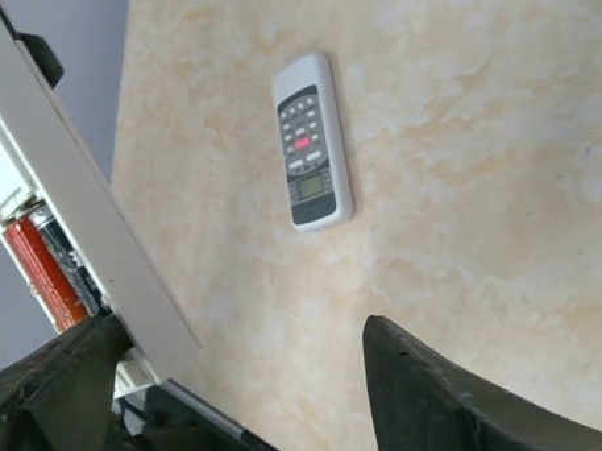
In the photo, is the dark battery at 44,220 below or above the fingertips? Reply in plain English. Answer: The dark battery at 44,220 appears above the fingertips in the photo.
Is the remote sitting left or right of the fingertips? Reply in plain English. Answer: Pretty sure it's right.
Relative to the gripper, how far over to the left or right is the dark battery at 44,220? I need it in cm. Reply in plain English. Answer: Maybe 5.1 cm to the left.
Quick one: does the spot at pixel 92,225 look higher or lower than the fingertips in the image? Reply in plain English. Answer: In the image, the spot at pixel 92,225 appears higher than the fingertips.
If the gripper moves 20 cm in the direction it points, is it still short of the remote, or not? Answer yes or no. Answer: yes
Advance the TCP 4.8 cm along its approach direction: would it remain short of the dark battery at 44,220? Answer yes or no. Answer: no
